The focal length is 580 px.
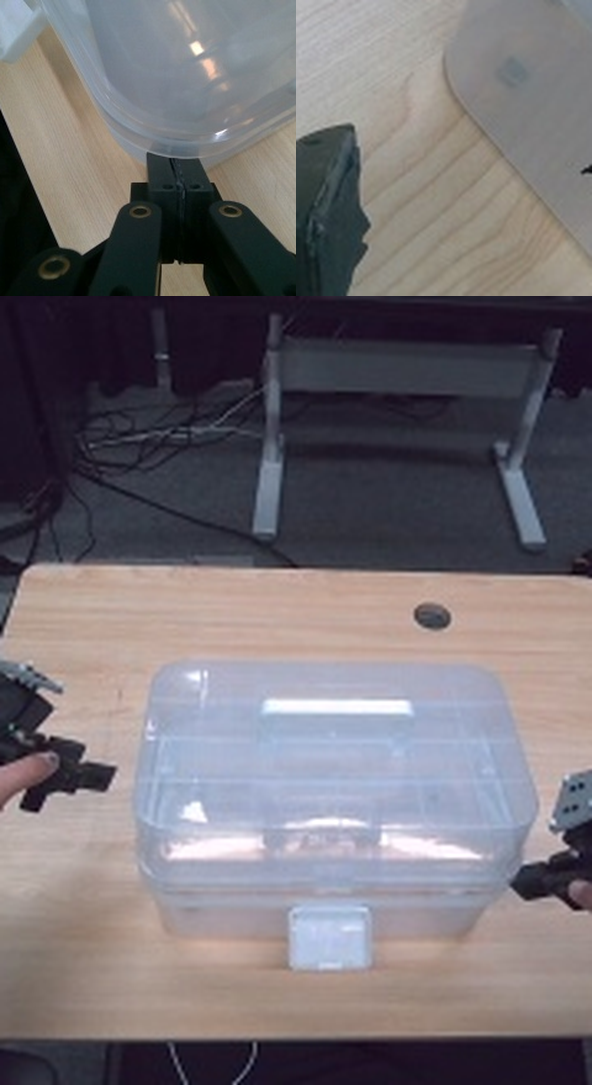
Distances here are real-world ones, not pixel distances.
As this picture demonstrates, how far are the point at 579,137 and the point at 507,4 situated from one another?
1.85 inches

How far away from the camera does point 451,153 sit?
0.710 feet

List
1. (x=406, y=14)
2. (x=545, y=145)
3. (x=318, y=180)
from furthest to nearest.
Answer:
(x=406, y=14)
(x=545, y=145)
(x=318, y=180)

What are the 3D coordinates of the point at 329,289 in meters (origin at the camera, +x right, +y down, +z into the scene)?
(-0.016, 0.020, 0.082)

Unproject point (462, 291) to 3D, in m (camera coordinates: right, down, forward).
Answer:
(0.007, 0.051, 0.201)

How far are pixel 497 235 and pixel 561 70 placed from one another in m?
0.07

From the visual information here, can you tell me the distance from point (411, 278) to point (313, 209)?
123mm

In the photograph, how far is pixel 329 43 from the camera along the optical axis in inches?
8.63

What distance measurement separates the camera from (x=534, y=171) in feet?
0.69

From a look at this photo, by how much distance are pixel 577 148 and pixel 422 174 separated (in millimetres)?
57

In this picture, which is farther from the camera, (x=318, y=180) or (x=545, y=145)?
(x=545, y=145)

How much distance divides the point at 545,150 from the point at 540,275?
0.154 feet

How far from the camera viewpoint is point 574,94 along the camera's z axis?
16.7 centimetres

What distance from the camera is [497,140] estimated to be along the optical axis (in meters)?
0.21

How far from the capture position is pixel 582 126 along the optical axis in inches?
6.93

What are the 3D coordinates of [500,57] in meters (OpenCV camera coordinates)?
(0.018, -0.029, 0.186)

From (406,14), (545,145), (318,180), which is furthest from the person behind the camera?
(406,14)

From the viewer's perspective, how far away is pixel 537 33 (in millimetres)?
163

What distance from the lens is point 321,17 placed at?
0.728ft

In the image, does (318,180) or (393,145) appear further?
(393,145)

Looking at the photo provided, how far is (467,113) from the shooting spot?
22.3cm

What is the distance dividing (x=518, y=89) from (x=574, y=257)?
71 millimetres
